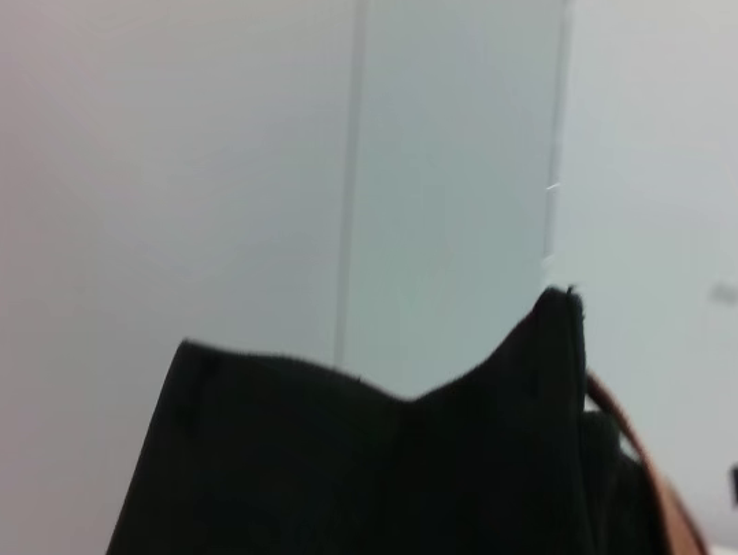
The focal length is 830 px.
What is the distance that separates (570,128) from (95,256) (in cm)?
67.8

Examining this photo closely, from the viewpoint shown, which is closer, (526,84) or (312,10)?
(312,10)

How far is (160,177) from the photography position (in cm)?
50.0

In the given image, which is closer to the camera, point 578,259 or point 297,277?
point 297,277

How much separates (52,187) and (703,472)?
77.9 cm

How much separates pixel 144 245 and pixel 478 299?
1.591ft

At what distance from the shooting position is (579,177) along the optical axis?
993 mm

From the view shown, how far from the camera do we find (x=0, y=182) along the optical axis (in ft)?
1.38

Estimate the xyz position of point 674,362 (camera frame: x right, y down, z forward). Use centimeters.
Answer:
(34.5, 9.7, 95.3)

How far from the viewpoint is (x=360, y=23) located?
67.7 centimetres

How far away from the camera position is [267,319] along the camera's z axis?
59.2cm

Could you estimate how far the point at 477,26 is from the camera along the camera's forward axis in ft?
2.81

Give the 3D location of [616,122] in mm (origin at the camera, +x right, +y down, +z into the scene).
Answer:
(286, -179, 978)

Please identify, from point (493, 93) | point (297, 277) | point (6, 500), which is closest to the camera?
point (6, 500)

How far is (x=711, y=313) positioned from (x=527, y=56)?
35.3cm

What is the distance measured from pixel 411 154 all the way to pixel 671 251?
36.5 cm

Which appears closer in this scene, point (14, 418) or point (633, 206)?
point (14, 418)

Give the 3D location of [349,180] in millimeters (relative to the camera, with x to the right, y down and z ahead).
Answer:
(-15, -78, 669)

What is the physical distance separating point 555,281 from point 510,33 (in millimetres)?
291

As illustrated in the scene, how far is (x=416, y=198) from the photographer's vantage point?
2.577ft

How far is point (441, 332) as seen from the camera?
0.84m

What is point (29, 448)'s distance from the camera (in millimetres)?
449

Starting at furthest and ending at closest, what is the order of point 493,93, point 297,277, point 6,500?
point 493,93, point 297,277, point 6,500
